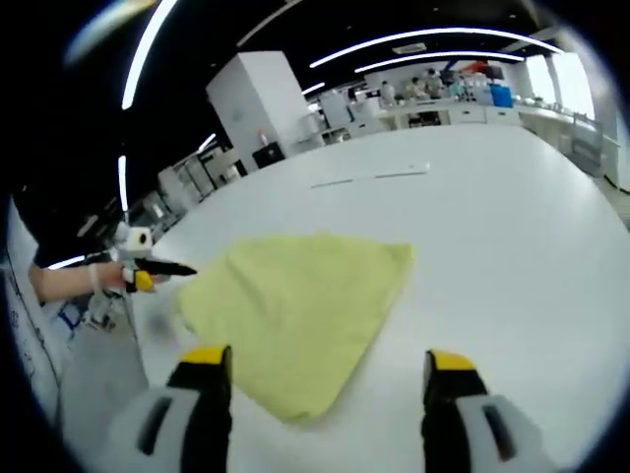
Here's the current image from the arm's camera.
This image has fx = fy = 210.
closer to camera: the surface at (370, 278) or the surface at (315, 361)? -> The surface at (315, 361)
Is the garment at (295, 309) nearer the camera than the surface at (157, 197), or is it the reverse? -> The garment at (295, 309)
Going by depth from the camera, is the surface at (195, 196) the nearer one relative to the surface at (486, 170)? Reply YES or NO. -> NO
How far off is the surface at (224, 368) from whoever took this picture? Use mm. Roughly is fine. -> 79 mm
